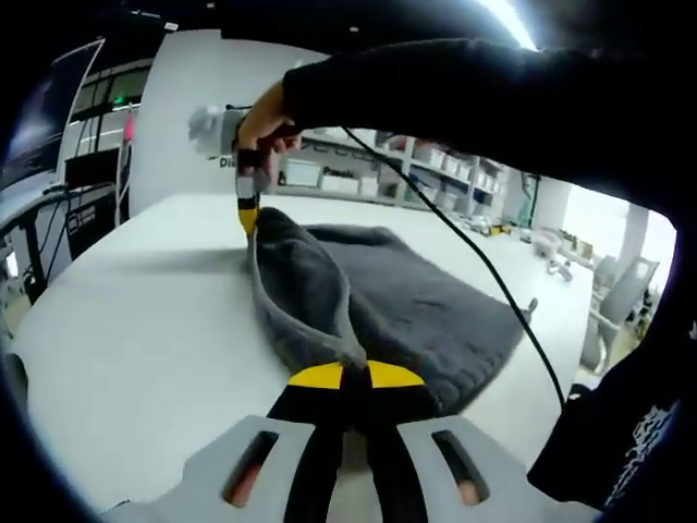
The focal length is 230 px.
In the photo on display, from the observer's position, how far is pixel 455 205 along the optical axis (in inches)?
135.37

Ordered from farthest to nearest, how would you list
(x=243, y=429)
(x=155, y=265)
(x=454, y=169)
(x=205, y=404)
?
(x=454, y=169)
(x=155, y=265)
(x=205, y=404)
(x=243, y=429)

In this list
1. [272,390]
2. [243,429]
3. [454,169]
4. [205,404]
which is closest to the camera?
[243,429]

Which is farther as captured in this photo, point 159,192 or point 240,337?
point 159,192

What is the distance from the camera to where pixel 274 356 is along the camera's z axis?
197 mm

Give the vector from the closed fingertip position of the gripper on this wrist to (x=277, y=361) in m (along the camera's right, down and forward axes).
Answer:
(-0.067, 0.042, 0.068)

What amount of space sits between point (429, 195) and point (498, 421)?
329.1 cm

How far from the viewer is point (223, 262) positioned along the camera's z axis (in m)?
0.36

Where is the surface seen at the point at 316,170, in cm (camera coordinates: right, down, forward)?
(-38.8, -99.2, 237.5)

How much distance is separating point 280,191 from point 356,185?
971 millimetres

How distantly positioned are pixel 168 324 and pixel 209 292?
0.08 metres

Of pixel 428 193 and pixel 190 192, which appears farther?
pixel 428 193

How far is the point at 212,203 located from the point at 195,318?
79.1 centimetres

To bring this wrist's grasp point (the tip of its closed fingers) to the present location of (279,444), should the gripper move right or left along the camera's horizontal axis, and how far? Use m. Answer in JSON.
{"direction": "left", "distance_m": 0.018}

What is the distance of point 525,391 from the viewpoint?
0.17 m

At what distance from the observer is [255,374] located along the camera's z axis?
0.17m

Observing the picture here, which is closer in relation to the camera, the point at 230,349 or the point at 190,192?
the point at 230,349

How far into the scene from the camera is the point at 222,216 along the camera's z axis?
2.164 ft

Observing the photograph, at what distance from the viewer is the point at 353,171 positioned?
2.97 meters

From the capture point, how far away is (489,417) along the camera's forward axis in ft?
0.47

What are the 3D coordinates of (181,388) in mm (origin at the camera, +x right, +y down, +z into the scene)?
(-141, 105, 129)

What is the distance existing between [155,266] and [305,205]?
854 millimetres

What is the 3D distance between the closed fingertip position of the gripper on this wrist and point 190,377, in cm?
14.6

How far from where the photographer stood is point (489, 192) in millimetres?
3580

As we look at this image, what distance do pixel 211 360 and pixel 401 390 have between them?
0.18 metres

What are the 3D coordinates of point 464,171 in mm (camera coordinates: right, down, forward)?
(1774, -1408, 3130)

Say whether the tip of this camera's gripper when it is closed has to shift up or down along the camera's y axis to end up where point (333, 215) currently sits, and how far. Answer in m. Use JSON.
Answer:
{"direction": "up", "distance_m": 0.241}
